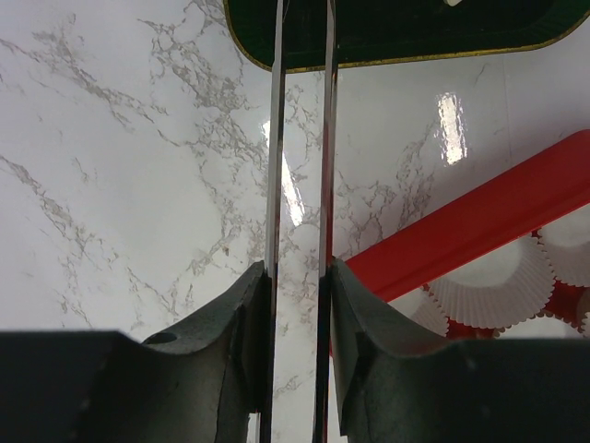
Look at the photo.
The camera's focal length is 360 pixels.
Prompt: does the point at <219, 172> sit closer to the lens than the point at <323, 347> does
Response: No.

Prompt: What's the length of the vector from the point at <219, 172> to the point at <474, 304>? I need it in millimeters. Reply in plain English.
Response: It's about 193 millimeters.

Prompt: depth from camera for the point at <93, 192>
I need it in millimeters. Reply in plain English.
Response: Depth: 266 millimeters.

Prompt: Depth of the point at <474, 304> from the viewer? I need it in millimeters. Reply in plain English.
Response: It's roughly 239 millimeters from the lens.

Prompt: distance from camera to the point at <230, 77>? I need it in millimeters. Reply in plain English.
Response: About 223 millimeters.

